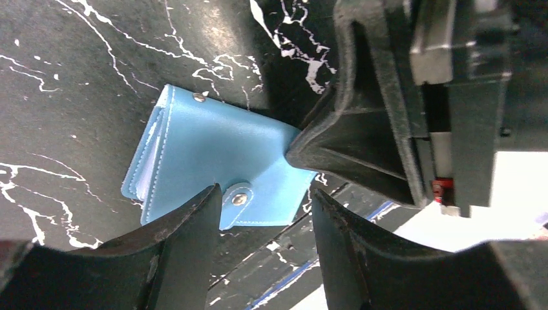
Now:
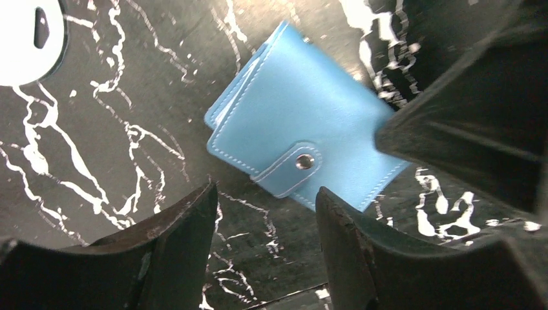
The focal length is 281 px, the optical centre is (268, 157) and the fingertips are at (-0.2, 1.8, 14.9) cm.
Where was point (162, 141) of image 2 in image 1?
[46, 169]
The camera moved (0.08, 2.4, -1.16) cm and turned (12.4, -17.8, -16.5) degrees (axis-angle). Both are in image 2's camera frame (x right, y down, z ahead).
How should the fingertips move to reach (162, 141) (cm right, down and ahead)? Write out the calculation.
In image 1: (46, 169)
Lens distortion: small
Without the rotation = (46, 169) rotated by (-12.4, 17.8, 16.5) degrees = (158, 181)
Shift in y = 181 - 141 = 40 px
Pixels from centre = 181 - 157 = 24 px
Depth = (focal length * move down - pixels from centre * move ahead) / shift = (281 * 2.4 - 24 * (-1.16)) / 40 = (674.4 - (-27.84)) / 40 = 702.24 / 40 = 17.6 cm
Right of the camera = (x - centre x) * depth / focal length = (162 - 268) * 17.6 / 281 = -6.6 cm
Down from the camera = (y - centre y) * depth / focal length = (141 - 157) * 17.6 / 281 = -1.0 cm
Offset = (right, down, depth) - fingertips = (-6.6, -1.0, 17.6) - (-0.2, 1.8, 14.9) = (-6.4, -2.8, 2.7) cm
Is that point where the fingertips would close? no
